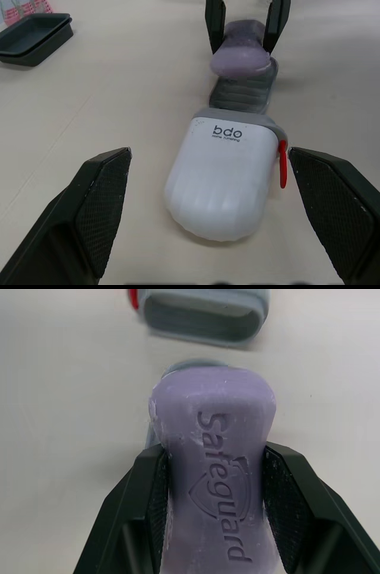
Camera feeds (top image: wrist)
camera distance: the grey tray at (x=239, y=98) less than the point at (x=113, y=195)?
no
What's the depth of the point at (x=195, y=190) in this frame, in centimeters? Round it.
Around 13 centimeters.
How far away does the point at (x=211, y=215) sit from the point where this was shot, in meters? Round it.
The camera is 0.12 meters from the point at (x=211, y=215).
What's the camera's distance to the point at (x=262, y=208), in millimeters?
Depth: 129 millimeters.
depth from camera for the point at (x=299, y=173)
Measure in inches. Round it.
The point at (x=299, y=173) sits about 4 inches away.
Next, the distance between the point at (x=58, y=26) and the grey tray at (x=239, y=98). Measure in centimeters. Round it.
About 31 centimeters apart.
